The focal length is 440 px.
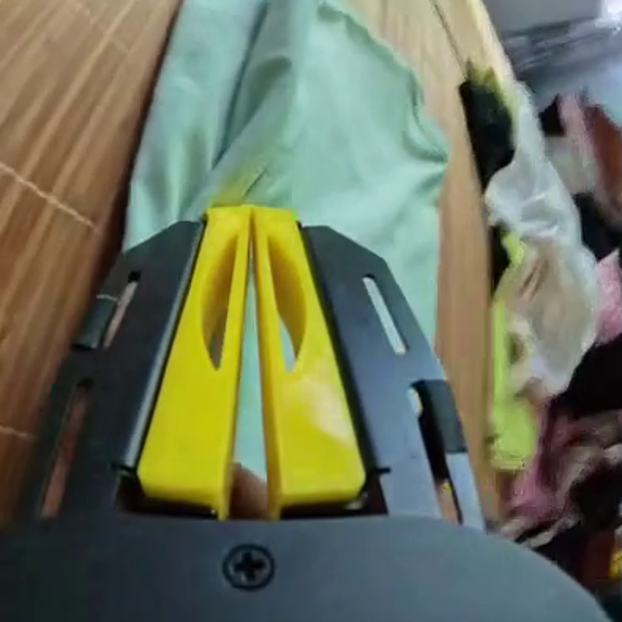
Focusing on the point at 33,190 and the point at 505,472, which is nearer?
the point at 33,190

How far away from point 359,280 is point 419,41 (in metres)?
0.493

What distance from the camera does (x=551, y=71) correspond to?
6.780ft

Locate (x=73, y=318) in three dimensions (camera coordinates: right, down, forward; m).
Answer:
(-0.068, 0.004, 0.118)

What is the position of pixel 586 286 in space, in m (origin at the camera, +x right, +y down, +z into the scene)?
(0.451, -0.022, 0.663)

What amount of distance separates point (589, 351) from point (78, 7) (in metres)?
0.890

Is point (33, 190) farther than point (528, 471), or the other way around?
point (528, 471)

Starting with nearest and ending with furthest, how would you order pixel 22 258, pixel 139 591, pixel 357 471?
pixel 139 591
pixel 357 471
pixel 22 258

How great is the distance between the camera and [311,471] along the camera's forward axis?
0.070 meters

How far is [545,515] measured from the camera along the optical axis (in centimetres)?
83.1

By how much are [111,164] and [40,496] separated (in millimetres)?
103

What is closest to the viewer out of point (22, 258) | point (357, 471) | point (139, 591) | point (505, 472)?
point (139, 591)

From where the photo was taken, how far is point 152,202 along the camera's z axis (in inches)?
5.30

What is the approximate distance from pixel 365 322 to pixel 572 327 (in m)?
0.735

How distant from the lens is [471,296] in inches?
21.02

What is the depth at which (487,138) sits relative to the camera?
2.077ft

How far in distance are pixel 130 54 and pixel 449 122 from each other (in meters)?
0.495

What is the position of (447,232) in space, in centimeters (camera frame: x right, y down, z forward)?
(15.0, -8.0, 47.1)

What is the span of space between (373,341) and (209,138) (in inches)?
4.52

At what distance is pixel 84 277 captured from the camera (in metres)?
0.118

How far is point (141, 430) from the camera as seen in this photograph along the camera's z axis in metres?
0.069

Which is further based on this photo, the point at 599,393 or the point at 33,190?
the point at 599,393

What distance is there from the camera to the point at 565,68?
203.0cm
